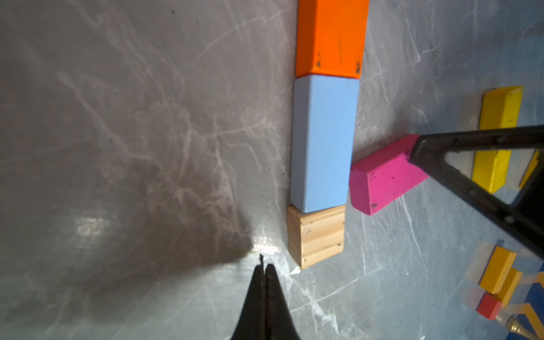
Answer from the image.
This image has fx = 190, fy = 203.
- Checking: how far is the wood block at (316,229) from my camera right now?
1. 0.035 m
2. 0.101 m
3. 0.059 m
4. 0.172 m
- 2. 0.101 m
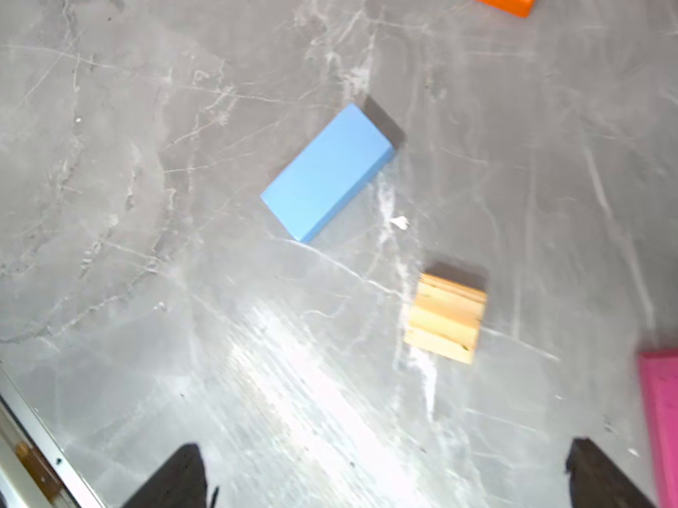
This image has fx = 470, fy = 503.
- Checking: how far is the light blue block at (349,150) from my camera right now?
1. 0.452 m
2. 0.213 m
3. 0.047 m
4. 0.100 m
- 2. 0.213 m
